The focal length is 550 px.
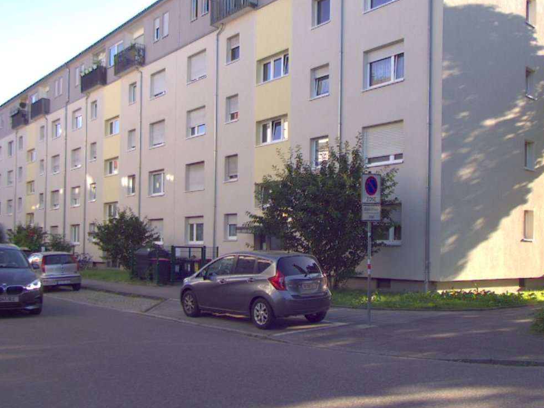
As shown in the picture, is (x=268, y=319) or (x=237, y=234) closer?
(x=268, y=319)

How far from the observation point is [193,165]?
1155 inches

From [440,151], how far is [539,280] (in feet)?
28.6

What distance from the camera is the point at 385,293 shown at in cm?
1728

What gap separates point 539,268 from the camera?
2278 centimetres

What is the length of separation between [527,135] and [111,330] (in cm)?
1844

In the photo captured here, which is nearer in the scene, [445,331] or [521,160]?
[445,331]

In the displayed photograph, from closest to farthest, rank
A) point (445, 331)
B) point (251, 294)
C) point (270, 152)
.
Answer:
point (445, 331) → point (251, 294) → point (270, 152)

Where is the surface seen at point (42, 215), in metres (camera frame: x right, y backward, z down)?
(-19.15, -45.17, 0.92)

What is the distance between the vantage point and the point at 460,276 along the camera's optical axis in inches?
735

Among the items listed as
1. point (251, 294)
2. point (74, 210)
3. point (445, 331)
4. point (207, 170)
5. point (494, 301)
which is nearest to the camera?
point (445, 331)

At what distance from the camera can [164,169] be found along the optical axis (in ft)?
102

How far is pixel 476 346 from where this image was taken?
29.9ft

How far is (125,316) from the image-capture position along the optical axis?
1267cm

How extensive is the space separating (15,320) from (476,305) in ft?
36.7

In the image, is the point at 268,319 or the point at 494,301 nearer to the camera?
the point at 268,319

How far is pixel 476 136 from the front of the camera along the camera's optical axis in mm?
19697

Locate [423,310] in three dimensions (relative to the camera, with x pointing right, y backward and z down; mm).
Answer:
(3685, -13626, 2527)

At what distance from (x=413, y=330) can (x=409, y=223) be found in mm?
8740

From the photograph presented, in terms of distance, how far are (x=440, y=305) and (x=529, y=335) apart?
404 cm

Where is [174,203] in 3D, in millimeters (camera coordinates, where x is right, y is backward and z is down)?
(-5342, -30066, -34)

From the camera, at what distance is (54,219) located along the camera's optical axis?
43037mm

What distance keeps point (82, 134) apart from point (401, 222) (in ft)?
90.5
